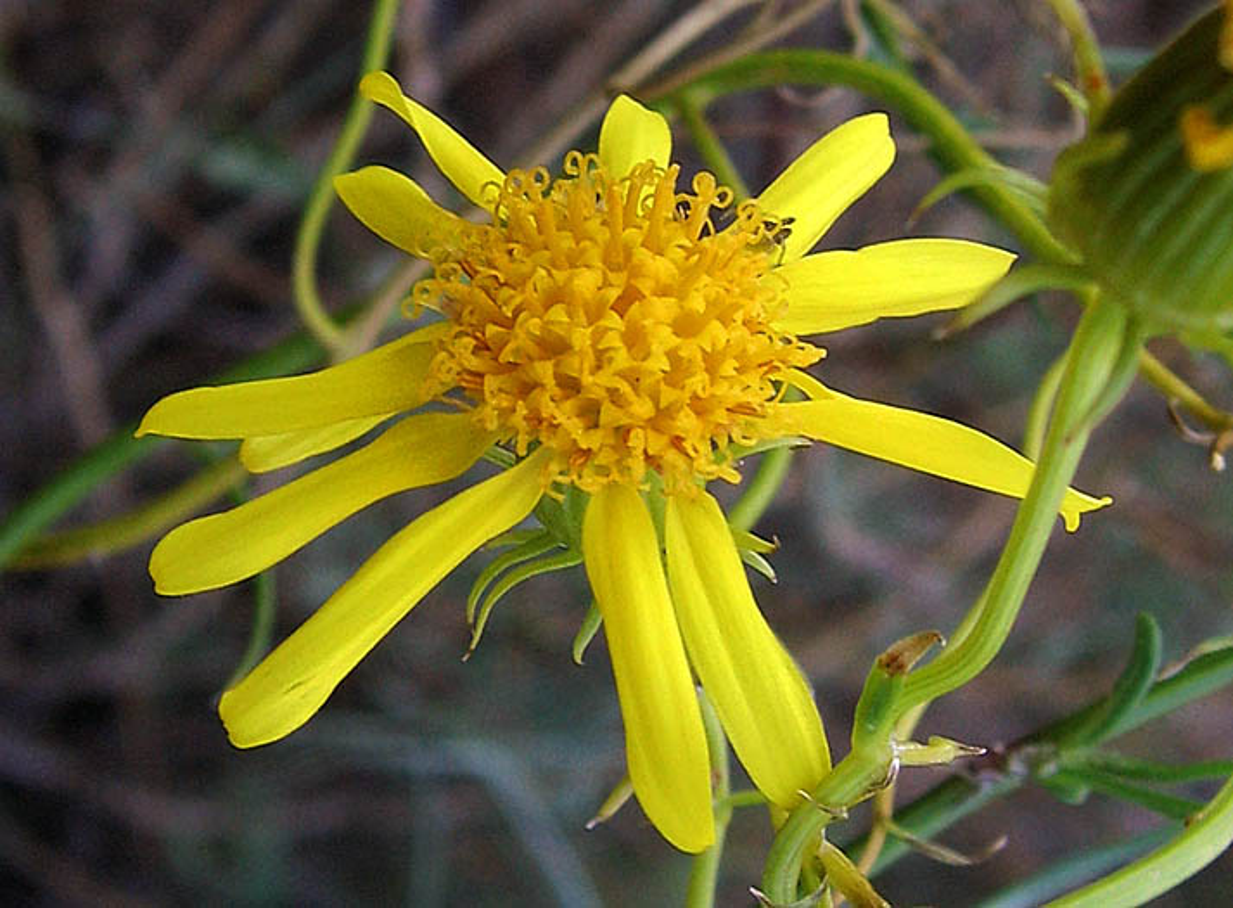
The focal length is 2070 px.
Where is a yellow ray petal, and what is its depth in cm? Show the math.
Pixel: (649, 668)
Edges: (607, 488), (690, 851)
Size in pixels = √((690 − 607)² + (851 − 488)²) = 372 px
Physical size ≈ 1.2 cm
Depth = focal length × physical size / size in pixels = 2070 × 1.2 / 372 = 6.7 cm
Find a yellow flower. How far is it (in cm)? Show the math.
Pixel: (595, 412)
Edges: (166, 592), (1010, 260)
Size in pixels = √((1010 − 166)² + (592 − 260)²) = 907 px
Physical size ≈ 3.1 cm
Depth = focal length × physical size / size in pixels = 2070 × 3.1 / 907 = 7.1 cm
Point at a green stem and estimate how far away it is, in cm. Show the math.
Pixel: (991, 602)
Edges: (789, 898), (1121, 312)
Size in pixels = √((1121 − 789)² + (898 − 312)²) = 674 px
Physical size ≈ 1.9 cm
Depth = focal length × physical size / size in pixels = 2070 × 1.9 / 674 = 5.8 cm
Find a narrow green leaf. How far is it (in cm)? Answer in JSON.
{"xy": [1017, 291], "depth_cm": 5.5}
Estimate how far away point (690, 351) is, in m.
0.071
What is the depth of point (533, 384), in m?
0.071
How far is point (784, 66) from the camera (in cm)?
8.5
